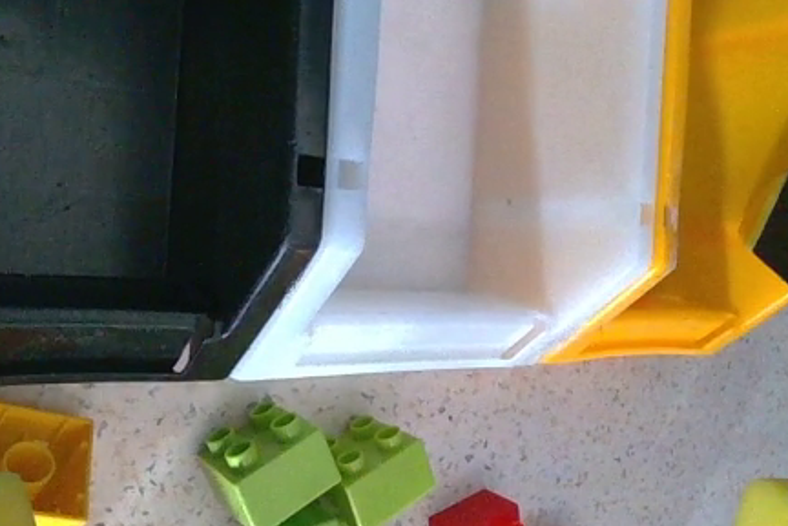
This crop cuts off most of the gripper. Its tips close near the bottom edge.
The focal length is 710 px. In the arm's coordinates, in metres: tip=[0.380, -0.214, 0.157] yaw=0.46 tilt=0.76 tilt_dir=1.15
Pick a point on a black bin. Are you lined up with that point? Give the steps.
Black bin: pixel (59, 143)
Spot straight below the gripper: (137, 380)
Error right in the picture ≈ -0.012 m
Error up in the picture ≈ 0.063 m
Picture right, in the arm's axes = (cos(yaw), sin(yaw)) = (cos(0.46), sin(0.46)) = (0.896, 0.444)
Picture up, in the arm's axes = (-sin(yaw), cos(yaw)) = (-0.444, 0.896)
Move = error right × picture right + error up × picture up = -0.012 × (0.896, 0.444) + 0.063 × (-0.444, 0.896) = (-0.039, 0.051) m
New position = tip + move = (0.380, -0.214) + (-0.039, 0.051) = (0.341, -0.163) m
Length of the move = √((-0.039)² + 0.051²) = 0.064 m
Lined up (within 0.02 m)? 0.064 ≥ 0.02, so no
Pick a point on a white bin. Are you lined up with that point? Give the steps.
White bin: pixel (517, 88)
Spot straight below the gripper: (137, 380)
Error right in the picture ≈ 0.141 m
Error up in the picture ≈ 0.091 m
Picture right, in the arm's axes = (cos(yaw), sin(yaw)) = (cos(0.46), sin(0.46)) = (0.896, 0.444)
Picture up, in the arm's axes = (-sin(yaw), cos(yaw)) = (-0.444, 0.896)
Move = error right × picture right + error up × picture up = 0.141 × (0.896, 0.444) + 0.091 × (-0.444, 0.896) = (0.086, 0.144) m
New position = tip + move = (0.380, -0.214) + (0.086, 0.144) = (0.466, -0.070) m
Length of the move = √(0.086² + 0.144²) = 0.168 m
Lined up (within 0.02 m)? 0.168 ≥ 0.02, so no
